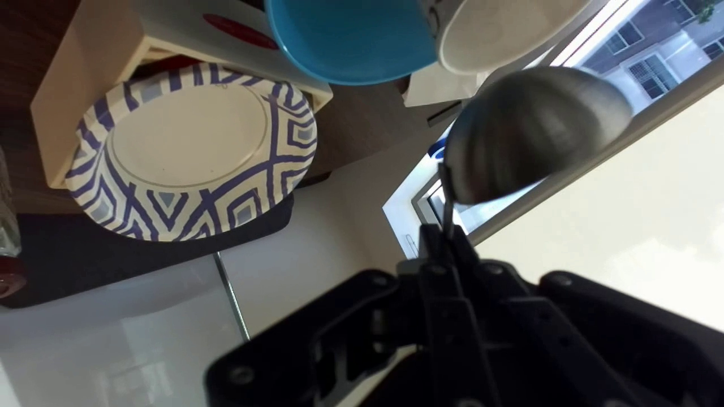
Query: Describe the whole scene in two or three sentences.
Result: A black gripper holds a rounded metal utensil in a tilted view of an indoor space. Nearby are a patterned paper plate or bowl, a blue container and a white cup-like container on a dark wooden surface. A window on the right shows a building outside.
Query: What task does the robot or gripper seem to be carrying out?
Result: It seems to be moving a metal ladle or large spoon near some dishes.
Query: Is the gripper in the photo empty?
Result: No, it's holding a metal utensil.
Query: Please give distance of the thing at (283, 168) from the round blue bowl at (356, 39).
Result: About 0.103 m, straight-line.
